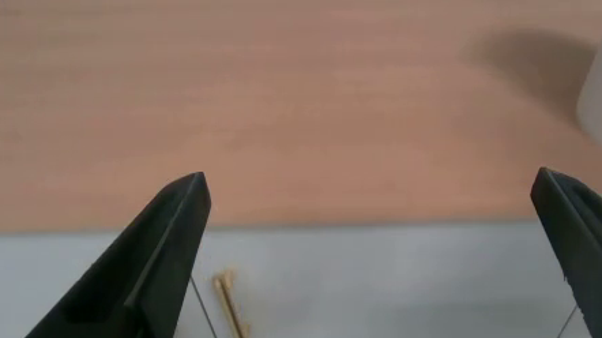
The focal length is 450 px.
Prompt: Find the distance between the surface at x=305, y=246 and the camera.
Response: Around 391mm

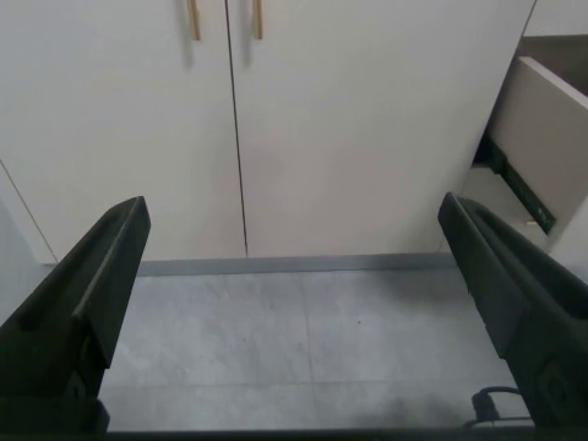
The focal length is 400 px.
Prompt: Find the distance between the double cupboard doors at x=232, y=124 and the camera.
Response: Around 641mm

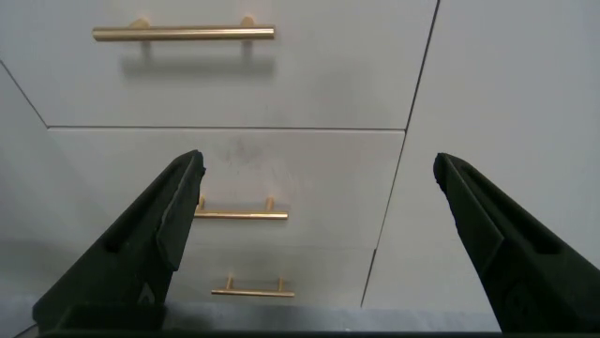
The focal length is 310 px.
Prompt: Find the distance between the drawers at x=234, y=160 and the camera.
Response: Around 375mm

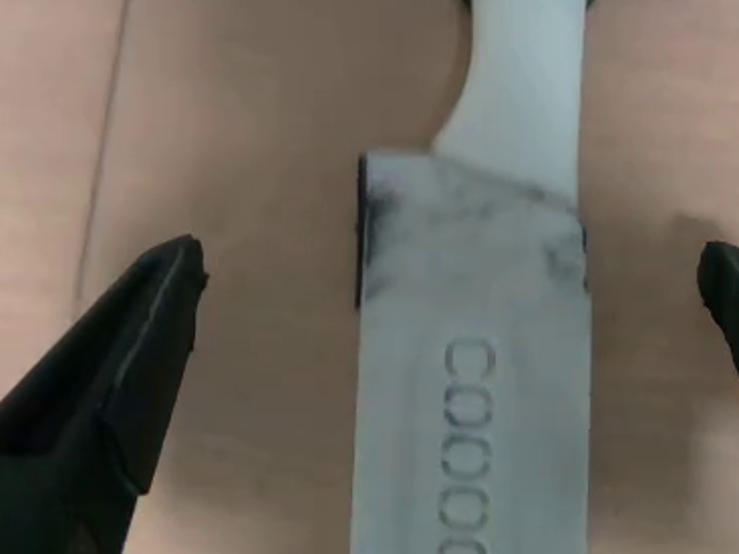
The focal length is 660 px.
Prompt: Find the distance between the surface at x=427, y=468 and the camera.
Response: Around 130mm

